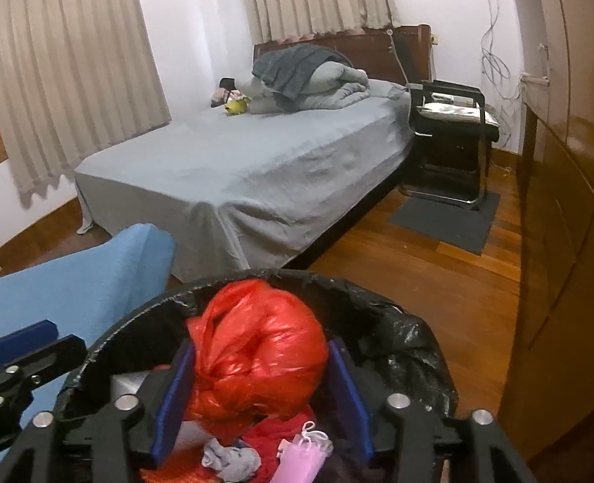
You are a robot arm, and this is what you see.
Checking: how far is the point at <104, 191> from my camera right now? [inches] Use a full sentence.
Measured from the camera, the point at <104, 191> is 50.8 in away.
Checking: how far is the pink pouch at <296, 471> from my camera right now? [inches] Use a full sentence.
Measured from the camera, the pink pouch at <296, 471> is 8.9 in away.
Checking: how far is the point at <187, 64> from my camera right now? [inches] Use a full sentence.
Measured from the camera, the point at <187, 64> is 101.5 in away.
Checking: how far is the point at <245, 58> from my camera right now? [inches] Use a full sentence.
Measured from the camera, the point at <245, 58> is 109.5 in away.
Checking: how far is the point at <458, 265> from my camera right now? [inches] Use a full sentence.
Measured from the camera, the point at <458, 265> is 42.1 in away.
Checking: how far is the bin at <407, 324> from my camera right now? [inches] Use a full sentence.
Measured from the camera, the bin at <407, 324> is 8.9 in away.
